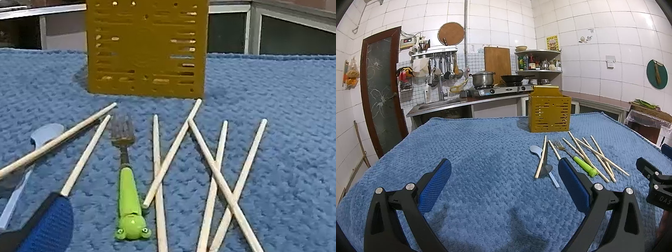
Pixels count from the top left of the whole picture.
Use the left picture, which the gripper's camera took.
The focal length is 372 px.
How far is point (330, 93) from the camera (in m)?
0.518
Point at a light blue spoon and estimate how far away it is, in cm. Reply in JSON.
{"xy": [25, 171], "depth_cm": 28.0}
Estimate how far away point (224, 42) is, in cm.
163.6
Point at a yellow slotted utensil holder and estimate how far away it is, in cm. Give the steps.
Position in the image: (146, 45)
Opposite edges: (85, 27), (207, 32)
Apparent size = sqrt((207 - 85)^2 + (32 - 27)^2) = 122 px
Real size: about 15.3 cm
Depth = focal length * real size / apparent size = 372 * 15.3 / 122 = 46.7 cm
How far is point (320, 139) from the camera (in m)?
0.384
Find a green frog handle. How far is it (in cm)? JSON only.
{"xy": [128, 189], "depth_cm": 26.8}
